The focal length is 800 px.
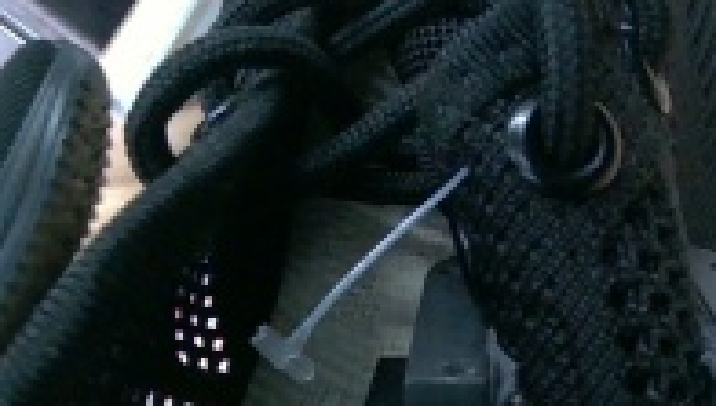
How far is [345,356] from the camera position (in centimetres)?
11.1

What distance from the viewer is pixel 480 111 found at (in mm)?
81

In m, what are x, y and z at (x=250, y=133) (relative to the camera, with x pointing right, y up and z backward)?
(-0.012, 0.008, -0.096)

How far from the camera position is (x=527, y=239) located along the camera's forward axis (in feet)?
0.254

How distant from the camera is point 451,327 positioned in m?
0.081

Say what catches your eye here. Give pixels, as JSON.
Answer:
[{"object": "thin plastic tag", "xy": [345, 283]}]

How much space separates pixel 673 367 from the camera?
0.240 feet

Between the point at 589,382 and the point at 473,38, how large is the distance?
3.7cm

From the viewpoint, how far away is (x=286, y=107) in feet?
0.329

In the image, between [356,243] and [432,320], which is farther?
[356,243]

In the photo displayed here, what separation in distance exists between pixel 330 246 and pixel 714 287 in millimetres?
50

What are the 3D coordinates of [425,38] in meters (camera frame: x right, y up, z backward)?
(0.008, 0.019, -0.097)

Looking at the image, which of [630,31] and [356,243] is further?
[356,243]

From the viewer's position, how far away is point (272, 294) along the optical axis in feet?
0.374

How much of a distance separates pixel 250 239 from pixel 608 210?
4.8 cm

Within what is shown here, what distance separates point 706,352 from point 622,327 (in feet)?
0.034

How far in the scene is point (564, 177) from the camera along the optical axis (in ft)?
0.250
